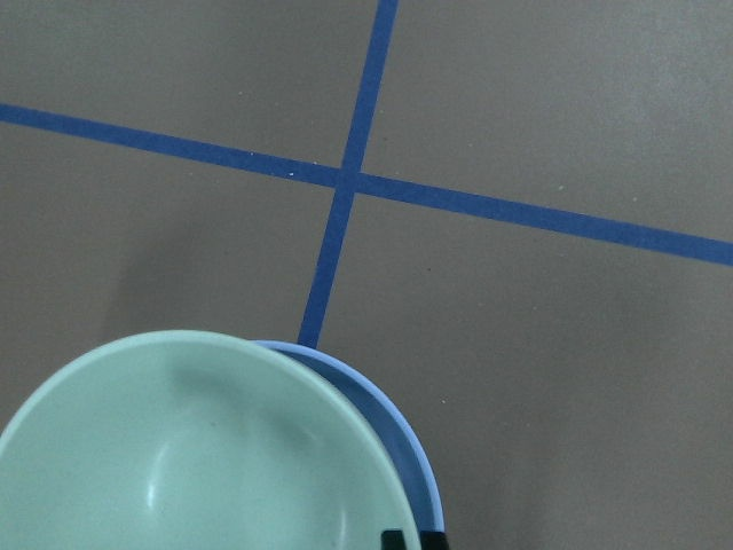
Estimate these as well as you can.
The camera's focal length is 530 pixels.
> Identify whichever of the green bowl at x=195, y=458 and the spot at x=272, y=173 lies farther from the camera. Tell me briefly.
The spot at x=272, y=173 is further away.
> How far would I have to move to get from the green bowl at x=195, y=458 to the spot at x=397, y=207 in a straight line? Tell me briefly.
~14.1 centimetres
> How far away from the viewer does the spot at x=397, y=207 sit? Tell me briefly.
About 25.5 centimetres.
